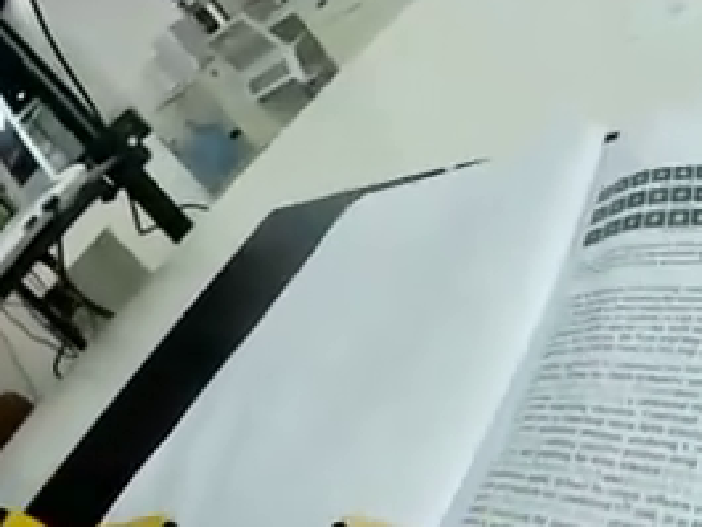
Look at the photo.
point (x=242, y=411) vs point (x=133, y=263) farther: point (x=133, y=263)
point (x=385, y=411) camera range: 19.4 cm
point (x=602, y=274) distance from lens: 17.7 cm
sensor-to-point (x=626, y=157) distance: 21.4 cm
